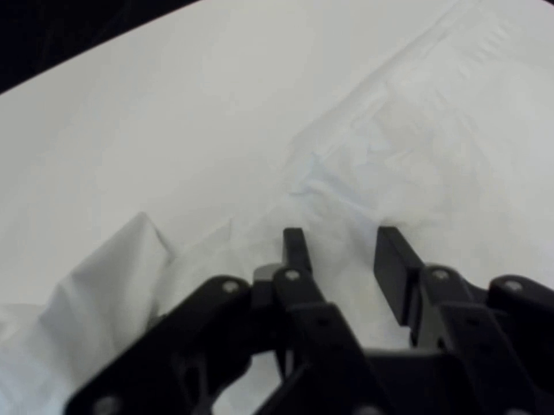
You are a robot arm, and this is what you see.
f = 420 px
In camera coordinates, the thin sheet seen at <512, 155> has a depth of 7.4 inches.
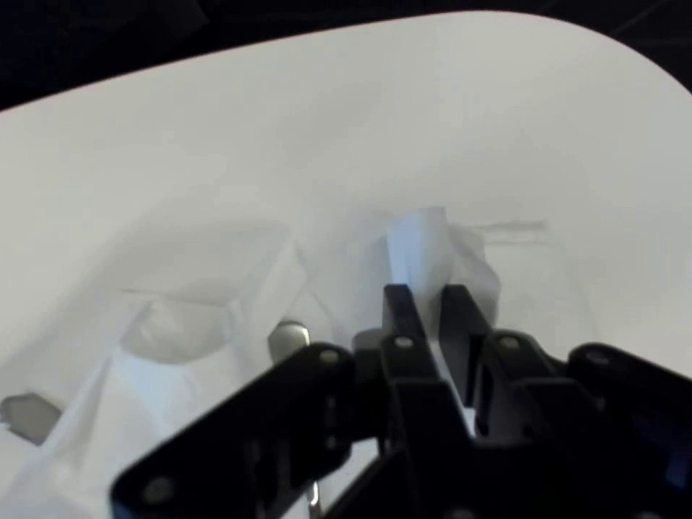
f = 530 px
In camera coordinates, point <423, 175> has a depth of 9.5 inches.
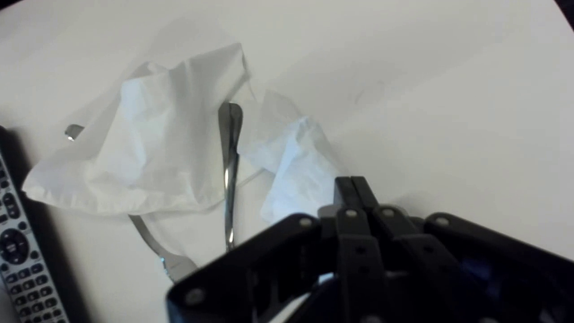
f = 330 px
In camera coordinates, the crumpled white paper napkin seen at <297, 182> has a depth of 7.5 inches.
